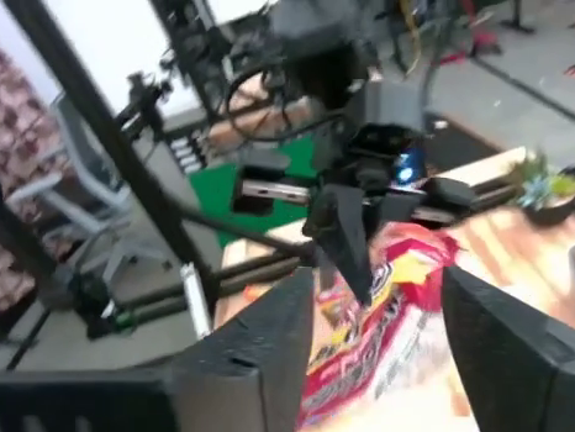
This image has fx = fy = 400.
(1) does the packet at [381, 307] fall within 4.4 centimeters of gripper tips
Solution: No.
